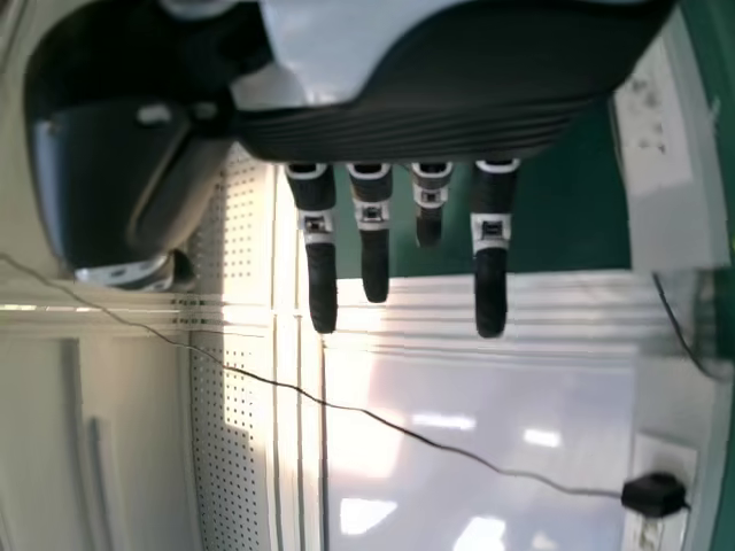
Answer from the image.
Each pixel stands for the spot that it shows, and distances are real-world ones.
Q: Between point (146,340) and point (275,382), how far is it?
A: 312 millimetres
Q: How far is point (253,223) from me, looking through this camera?
A: 842 millimetres
Q: Please compare point (680,490) and point (426,258) and say which is nearer to the camera.
A: point (680,490)
